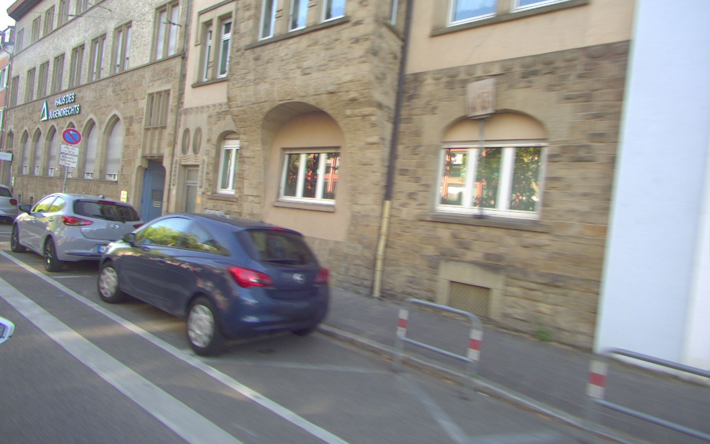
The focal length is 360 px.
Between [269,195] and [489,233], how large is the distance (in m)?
5.79

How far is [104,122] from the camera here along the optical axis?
1676 centimetres

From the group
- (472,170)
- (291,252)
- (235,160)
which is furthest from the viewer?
(235,160)

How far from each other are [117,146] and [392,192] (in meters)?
14.7

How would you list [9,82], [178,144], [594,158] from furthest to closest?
[9,82]
[178,144]
[594,158]

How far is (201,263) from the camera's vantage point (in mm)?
4029

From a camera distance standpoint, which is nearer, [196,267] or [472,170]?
[196,267]

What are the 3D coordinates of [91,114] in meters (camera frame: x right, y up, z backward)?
(-12.84, 5.49, -17.68)

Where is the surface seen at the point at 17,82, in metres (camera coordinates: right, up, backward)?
(-24.23, 10.25, -26.08)

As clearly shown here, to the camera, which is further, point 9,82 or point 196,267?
point 9,82

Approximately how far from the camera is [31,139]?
22.9 m

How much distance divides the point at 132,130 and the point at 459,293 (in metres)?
14.8

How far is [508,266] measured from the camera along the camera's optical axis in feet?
21.1

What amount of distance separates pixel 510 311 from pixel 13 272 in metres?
8.77

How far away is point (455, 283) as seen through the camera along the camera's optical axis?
6.95 meters

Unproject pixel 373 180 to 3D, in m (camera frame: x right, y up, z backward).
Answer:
(0.35, 1.06, -7.75)

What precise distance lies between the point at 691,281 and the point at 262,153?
8.86 meters

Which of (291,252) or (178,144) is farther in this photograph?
(178,144)

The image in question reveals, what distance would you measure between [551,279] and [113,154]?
60.3ft

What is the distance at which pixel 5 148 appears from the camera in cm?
2668

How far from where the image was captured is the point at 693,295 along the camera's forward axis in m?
4.90

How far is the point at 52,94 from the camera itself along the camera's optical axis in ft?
70.2

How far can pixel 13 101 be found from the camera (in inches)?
1027
